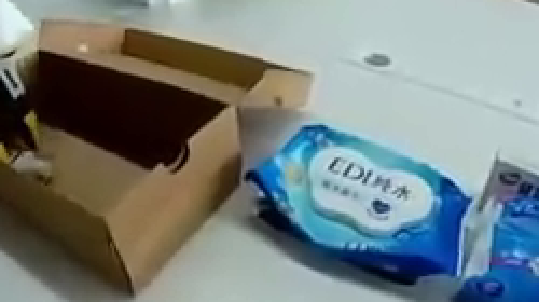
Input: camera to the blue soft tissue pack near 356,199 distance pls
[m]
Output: approximately 0.365 metres
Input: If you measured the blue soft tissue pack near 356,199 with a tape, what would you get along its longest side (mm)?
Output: approximately 172 millimetres
